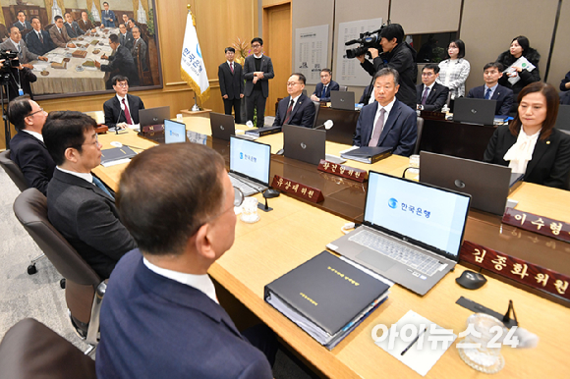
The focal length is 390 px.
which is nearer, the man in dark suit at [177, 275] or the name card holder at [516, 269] man in dark suit
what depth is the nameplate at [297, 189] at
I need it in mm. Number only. 1922
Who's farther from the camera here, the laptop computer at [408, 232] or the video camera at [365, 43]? video camera
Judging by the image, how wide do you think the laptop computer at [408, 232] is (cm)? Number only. 41.5
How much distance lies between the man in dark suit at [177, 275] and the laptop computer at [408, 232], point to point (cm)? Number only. 88.0
